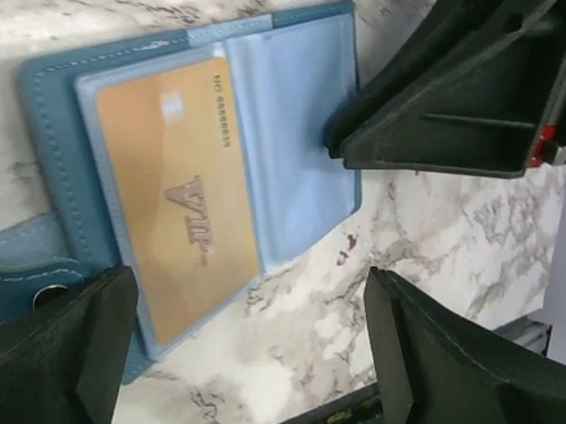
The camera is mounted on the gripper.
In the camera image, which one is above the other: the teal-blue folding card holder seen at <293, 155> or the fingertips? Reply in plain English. In the camera image, the teal-blue folding card holder seen at <293, 155> is above the fingertips.
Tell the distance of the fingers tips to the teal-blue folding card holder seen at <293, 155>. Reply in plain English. Distance from the fingertips to the teal-blue folding card holder seen at <293, 155>: 7.8 cm.
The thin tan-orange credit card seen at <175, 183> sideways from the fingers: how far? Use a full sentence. The side-to-side move that centers the gripper on the thin tan-orange credit card seen at <175, 183> is 2.4 cm to the left.
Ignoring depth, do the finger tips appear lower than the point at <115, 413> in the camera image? No.
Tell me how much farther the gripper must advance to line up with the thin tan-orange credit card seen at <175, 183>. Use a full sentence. Along where the gripper points, the separation between its tips and the thin tan-orange credit card seen at <175, 183> is 3.3 cm.
